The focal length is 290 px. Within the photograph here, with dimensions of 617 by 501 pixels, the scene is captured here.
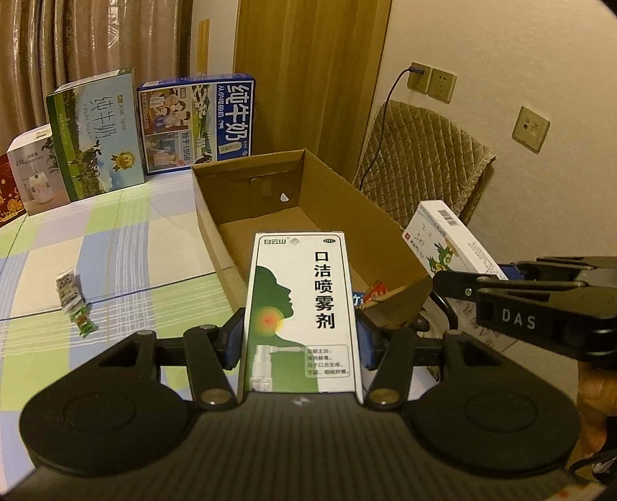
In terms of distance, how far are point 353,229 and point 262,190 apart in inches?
7.39

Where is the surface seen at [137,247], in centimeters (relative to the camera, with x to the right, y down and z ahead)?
(-29.5, 0.4, 46.2)

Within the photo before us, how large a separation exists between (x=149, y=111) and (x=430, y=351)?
2.268ft

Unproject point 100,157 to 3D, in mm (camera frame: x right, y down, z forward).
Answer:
(-451, -197, 511)

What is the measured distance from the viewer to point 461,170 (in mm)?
636

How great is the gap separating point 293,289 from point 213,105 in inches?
23.96

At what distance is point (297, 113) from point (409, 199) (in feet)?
1.410

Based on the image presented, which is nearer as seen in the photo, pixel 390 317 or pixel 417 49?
pixel 390 317

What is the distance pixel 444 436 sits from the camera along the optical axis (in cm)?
4.3

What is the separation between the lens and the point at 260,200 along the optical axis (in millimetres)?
538

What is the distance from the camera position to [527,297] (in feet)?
0.339

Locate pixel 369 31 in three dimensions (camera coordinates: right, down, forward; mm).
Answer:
(221, -695, 729)

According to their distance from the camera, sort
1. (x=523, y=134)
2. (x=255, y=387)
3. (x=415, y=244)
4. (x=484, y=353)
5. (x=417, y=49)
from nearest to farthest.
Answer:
(x=484, y=353)
(x=255, y=387)
(x=415, y=244)
(x=523, y=134)
(x=417, y=49)

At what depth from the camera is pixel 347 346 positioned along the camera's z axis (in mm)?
125

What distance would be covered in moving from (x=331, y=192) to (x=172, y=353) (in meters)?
0.424

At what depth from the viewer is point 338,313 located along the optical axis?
0.136 metres

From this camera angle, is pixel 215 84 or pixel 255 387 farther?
pixel 215 84

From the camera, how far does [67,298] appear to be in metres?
0.325

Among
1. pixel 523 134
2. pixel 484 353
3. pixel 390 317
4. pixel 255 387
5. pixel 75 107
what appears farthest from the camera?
pixel 523 134

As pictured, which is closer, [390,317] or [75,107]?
[390,317]

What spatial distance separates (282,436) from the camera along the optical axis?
4.8 cm

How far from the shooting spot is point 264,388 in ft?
0.369

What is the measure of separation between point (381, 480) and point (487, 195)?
2.655 feet
